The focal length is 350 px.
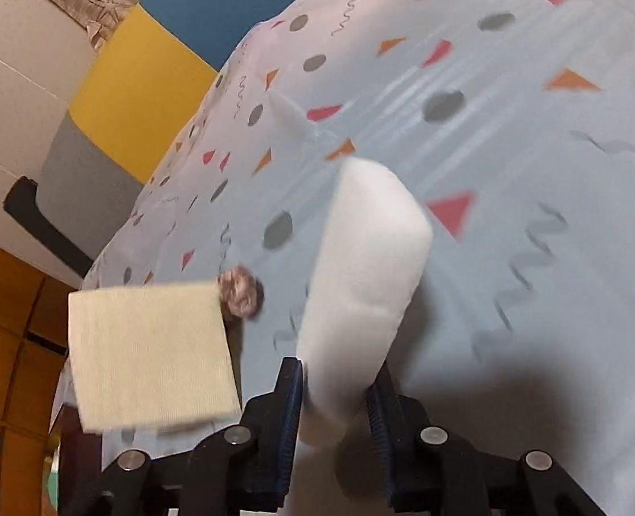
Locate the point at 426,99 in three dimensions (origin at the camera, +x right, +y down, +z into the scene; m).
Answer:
(0.071, -0.106, 0.208)

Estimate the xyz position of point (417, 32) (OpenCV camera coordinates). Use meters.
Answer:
(0.086, -0.200, 0.253)

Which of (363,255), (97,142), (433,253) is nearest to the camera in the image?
(363,255)

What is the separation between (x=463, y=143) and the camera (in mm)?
170

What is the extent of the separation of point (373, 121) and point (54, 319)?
1607 mm

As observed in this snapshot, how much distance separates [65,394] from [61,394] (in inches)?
5.14

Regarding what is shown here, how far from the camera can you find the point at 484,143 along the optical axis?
16.0 centimetres

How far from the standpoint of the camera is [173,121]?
2.699 feet

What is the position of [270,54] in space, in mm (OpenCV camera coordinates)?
(-63, -268, 402)

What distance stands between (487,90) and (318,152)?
0.445ft

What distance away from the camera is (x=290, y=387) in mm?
98

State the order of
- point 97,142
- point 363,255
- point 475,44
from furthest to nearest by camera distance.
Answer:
1. point 97,142
2. point 475,44
3. point 363,255

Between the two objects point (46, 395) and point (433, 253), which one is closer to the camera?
point (433, 253)

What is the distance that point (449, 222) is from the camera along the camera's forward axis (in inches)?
6.09

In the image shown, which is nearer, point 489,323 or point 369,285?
point 369,285

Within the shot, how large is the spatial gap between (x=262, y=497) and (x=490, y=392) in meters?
0.087

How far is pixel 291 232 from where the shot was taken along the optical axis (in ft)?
0.777

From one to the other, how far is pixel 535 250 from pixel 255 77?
0.418m

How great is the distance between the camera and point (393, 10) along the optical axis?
287 millimetres

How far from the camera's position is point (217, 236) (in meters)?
0.320

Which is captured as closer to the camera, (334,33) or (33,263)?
(334,33)

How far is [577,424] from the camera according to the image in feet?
0.259

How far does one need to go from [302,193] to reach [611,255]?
0.202 m
